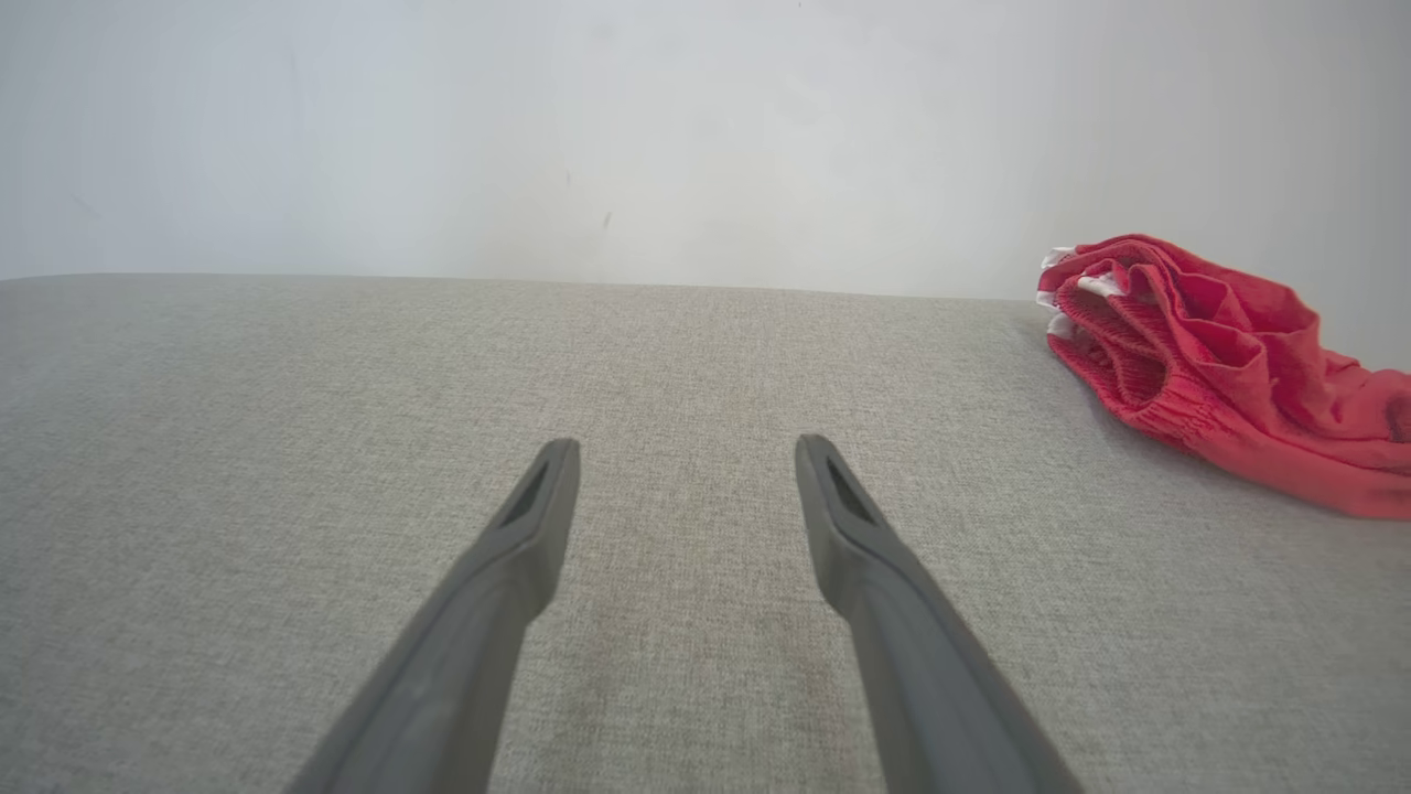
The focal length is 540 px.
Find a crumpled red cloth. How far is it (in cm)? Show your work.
Pixel: (1213, 364)
Endpoints: (1202, 459), (1269, 280)
Apparent span = sqrt((1269 - 1202)^2 + (459 - 280)^2) = 191 px
Real span ≈ 6.9 cm
Distance from the camera = focal length * real span / apparent span = 540 * 6.9 / 191 = 19.5 cm
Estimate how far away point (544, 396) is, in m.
0.230
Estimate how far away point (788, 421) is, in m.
0.219
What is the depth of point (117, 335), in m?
0.280
